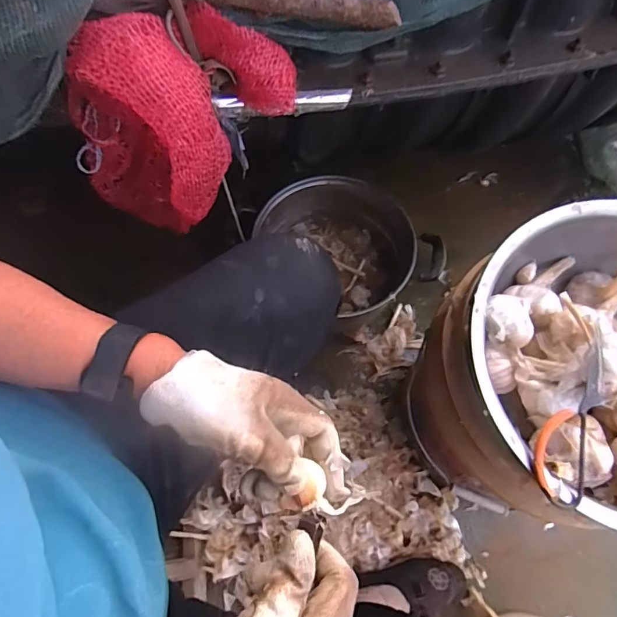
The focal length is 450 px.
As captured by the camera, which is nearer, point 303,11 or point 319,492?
point 319,492

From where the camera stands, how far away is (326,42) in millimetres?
453

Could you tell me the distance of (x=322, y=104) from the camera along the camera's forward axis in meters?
0.48

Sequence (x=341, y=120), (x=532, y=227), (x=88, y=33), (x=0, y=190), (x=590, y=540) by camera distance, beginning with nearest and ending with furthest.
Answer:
(x=88, y=33) < (x=532, y=227) < (x=341, y=120) < (x=590, y=540) < (x=0, y=190)

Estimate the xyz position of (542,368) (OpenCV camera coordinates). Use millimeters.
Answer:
(235, 60, 465)

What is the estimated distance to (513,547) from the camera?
0.75 metres

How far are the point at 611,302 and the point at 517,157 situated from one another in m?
0.62

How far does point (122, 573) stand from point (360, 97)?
0.48 m

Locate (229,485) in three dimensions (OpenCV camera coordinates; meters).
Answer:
(-0.132, 0.292, 0.754)

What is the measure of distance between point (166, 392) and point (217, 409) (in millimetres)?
37

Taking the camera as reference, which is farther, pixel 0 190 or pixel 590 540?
pixel 0 190

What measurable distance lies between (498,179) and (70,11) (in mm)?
925

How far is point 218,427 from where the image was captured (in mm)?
295

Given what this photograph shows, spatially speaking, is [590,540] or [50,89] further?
[590,540]

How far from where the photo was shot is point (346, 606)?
0.27 m

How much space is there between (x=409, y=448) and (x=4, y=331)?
0.62m

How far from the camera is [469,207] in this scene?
102.7 centimetres

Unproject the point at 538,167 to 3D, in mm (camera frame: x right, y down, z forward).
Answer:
(506, -313, 1008)

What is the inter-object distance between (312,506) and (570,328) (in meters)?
0.33

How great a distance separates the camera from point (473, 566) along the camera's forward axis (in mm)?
736

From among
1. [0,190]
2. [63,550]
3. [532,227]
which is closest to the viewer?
[63,550]

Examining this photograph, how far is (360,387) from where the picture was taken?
83.6 cm

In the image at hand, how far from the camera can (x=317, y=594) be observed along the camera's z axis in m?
0.28
